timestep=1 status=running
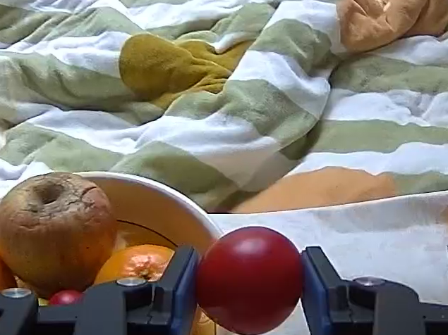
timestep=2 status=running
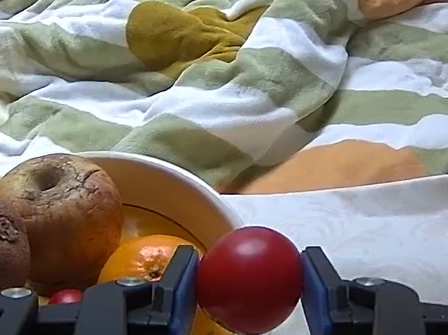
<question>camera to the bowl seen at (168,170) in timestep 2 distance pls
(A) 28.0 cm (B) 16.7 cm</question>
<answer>(A)</answer>
